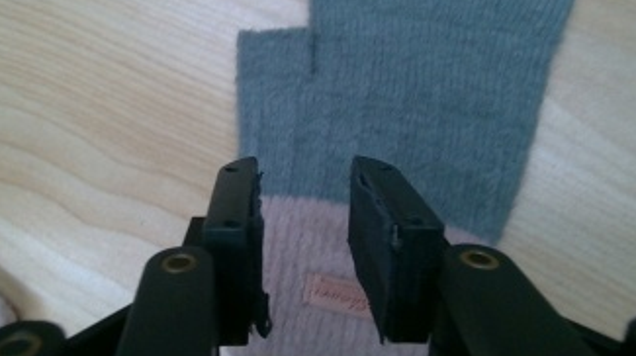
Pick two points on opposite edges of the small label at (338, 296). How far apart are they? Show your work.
Real size: about 1.1 cm
Edges: (335, 312), (342, 281)
Size in pixels = sqrt((342 - 335)^2 + (312 - 281)^2) = 32 px
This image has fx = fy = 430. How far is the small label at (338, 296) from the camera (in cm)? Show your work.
Depth = focal length * real size / size in pixels = 430 * 1.1 / 32 = 14.8 cm
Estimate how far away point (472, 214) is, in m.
0.147
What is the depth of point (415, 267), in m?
0.072
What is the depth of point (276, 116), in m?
0.164
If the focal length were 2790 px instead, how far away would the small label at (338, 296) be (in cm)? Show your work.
Depth = focal length * real size / size in pixels = 2790 * 1.1 / 32 = 95.9 cm
